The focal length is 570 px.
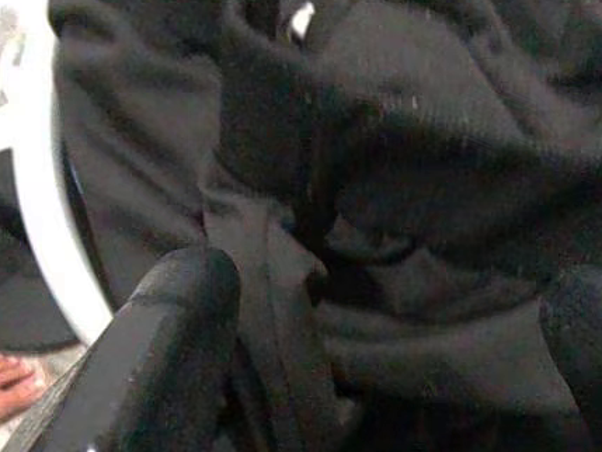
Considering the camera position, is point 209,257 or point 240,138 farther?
point 240,138

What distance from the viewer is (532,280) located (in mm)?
135

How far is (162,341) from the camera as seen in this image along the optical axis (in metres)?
0.070

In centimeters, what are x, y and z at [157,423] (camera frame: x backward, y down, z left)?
(-6.5, 2.2, 1.6)

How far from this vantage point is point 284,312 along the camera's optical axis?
5.43 inches

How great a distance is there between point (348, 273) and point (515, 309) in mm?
43

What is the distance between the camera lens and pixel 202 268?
9.0cm

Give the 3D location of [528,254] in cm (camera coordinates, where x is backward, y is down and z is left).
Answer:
(-13.4, 0.7, -5.5)

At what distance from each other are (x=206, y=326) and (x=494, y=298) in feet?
0.274

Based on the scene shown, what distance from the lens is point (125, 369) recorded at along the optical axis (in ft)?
0.217

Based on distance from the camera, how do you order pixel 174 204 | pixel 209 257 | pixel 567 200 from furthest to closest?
pixel 174 204 > pixel 567 200 > pixel 209 257

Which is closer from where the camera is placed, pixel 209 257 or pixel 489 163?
pixel 209 257

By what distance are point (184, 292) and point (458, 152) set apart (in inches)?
2.79

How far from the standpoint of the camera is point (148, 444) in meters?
0.063

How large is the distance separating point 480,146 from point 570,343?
0.156 feet

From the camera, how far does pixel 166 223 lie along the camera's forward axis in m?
0.162

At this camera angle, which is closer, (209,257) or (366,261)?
(209,257)

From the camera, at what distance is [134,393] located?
0.064 metres

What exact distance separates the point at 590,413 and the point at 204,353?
59mm

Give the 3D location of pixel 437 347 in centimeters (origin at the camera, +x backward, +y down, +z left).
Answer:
(-13.8, 3.0, -3.4)

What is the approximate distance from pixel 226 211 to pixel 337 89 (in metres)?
0.045

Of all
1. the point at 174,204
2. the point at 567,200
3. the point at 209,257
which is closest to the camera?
the point at 209,257

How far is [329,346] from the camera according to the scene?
0.144 meters
